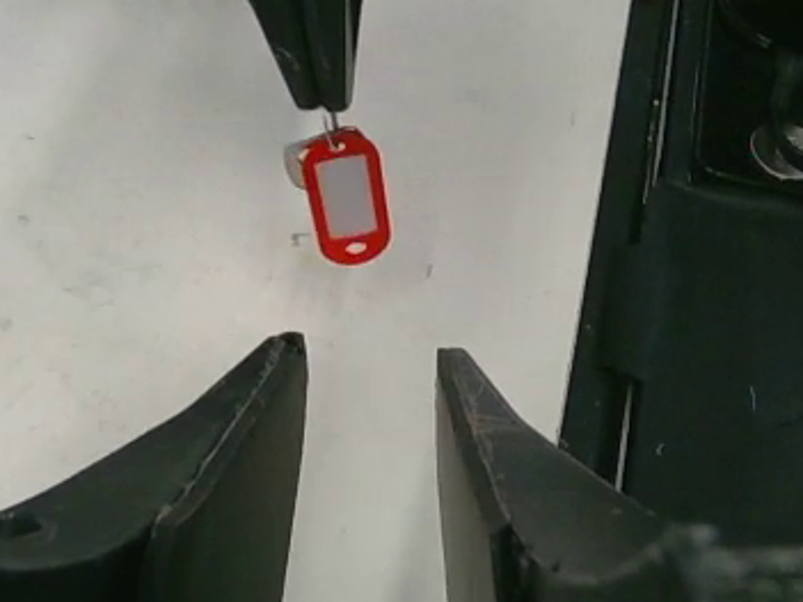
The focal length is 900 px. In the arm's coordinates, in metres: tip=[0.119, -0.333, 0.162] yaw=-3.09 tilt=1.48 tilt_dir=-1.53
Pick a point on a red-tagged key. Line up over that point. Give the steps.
Red-tagged key: pixel (342, 163)
Going straight down, the gripper lands at: (350, 589)
Gap right in the image ≈ -0.007 m
Gap up in the image ≈ 0.090 m
Image right, in the arm's axes = (cos(yaw), sin(yaw)) = (cos(-3.09), sin(-3.09)) = (-0.999, -0.052)
Image up, in the arm's axes = (-sin(yaw), cos(yaw)) = (0.052, -0.999)
Move = gap right · image right + gap up · image up = -0.007 · (-0.999, -0.052) + 0.090 · (0.052, -0.999) = (0.012, -0.090) m
New position = tip + move = (0.119, -0.333) + (0.012, -0.090) = (0.131, -0.423) m
Length of the move = √(0.012² + (-0.090)²) = 0.091 m
Lined up already (within 0.02 m)? 0.091 ≥ 0.02, so no
